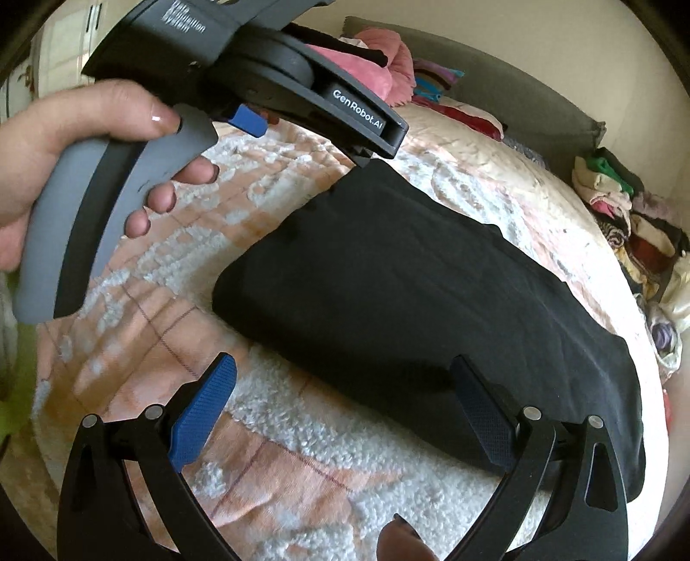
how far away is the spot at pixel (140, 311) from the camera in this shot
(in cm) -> roughly 12.3 centimeters
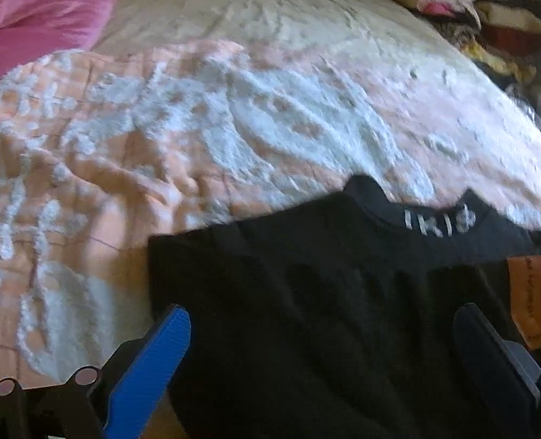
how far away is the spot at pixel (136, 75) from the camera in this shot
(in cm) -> roughly 35.3 centimeters
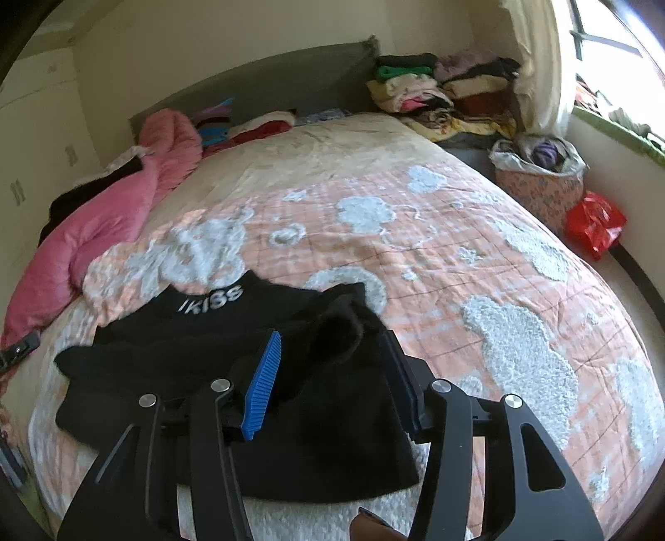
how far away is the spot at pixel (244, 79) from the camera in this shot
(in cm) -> roughly 137.6 centimeters
